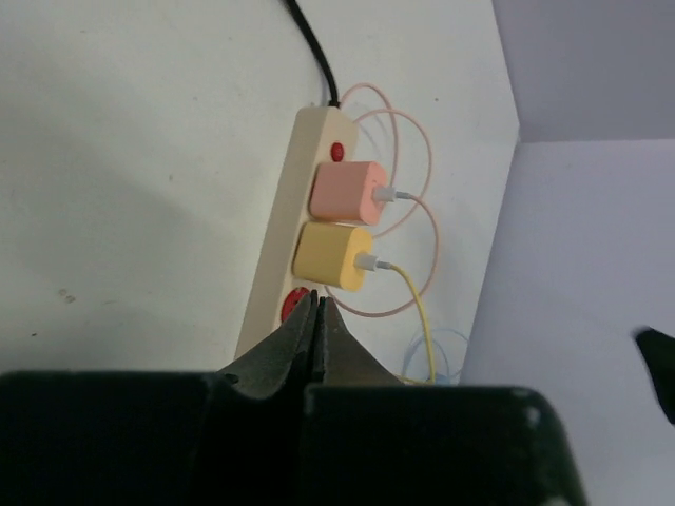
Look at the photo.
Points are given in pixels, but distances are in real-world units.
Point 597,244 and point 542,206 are 5.4 in apart.
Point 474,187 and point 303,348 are 26.1 in apart.
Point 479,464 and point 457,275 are 26.9 in apart.
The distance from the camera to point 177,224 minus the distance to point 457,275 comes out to -17.2 in.
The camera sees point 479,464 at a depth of 1.2 in.
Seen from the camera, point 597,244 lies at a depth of 31.9 in.
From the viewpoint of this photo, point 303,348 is 3.7 in away.
